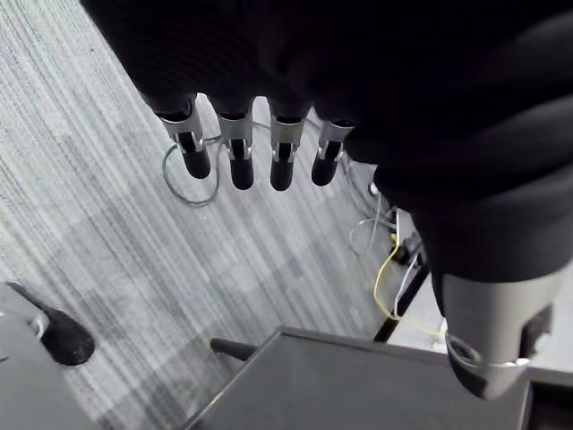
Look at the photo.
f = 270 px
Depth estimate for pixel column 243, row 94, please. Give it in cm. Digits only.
7.4
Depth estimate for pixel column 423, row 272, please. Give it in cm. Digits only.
119.5
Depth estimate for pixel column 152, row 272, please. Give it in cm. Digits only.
59.0
